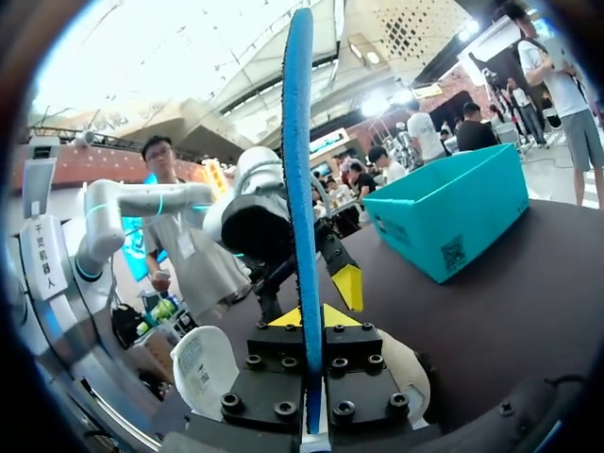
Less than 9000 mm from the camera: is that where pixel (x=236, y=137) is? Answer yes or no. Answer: Yes.
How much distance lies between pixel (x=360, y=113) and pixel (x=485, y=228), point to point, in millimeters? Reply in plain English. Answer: Looks like 7142 mm.
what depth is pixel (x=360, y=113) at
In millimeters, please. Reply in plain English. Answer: 5934 mm.
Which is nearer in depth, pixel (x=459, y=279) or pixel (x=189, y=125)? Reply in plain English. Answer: Pixel (x=459, y=279), I think.
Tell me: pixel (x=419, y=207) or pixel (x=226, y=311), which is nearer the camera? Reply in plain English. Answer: It's pixel (x=419, y=207).
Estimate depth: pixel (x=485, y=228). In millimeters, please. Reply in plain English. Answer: I'd say 240 mm.
